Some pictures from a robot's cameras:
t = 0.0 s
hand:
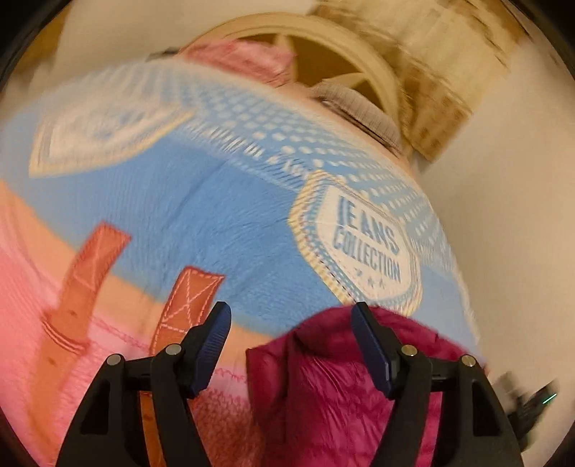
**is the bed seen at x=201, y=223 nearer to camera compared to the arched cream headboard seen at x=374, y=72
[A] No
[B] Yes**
B

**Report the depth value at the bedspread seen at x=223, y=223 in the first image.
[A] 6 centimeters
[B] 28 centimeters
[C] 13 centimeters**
B

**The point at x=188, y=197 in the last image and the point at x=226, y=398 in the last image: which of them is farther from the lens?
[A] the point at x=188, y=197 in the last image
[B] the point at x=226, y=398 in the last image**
A

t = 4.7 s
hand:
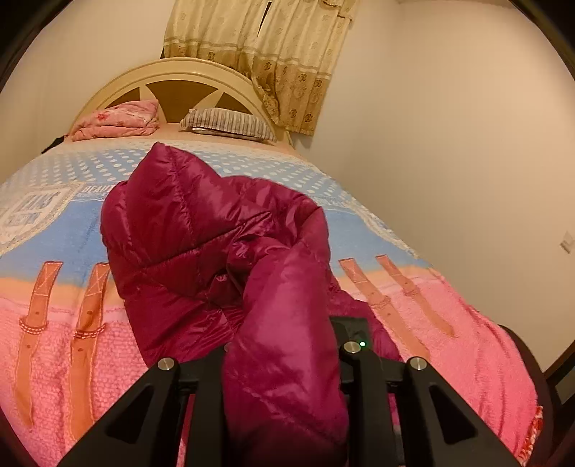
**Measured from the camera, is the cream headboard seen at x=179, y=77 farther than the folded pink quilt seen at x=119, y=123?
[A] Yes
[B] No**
A

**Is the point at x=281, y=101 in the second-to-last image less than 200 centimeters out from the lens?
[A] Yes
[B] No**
A

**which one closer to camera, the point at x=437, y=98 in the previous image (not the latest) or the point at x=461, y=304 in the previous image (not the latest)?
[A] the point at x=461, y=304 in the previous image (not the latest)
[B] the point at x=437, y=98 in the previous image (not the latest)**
A

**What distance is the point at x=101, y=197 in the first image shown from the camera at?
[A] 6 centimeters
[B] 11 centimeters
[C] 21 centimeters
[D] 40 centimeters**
C

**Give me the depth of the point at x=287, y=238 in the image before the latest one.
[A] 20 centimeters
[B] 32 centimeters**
B

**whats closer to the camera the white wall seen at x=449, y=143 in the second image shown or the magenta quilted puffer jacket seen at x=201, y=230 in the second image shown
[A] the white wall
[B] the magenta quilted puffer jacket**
B

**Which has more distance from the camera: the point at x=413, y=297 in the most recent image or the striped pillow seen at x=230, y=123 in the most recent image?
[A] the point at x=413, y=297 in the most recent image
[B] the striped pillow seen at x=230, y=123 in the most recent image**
B

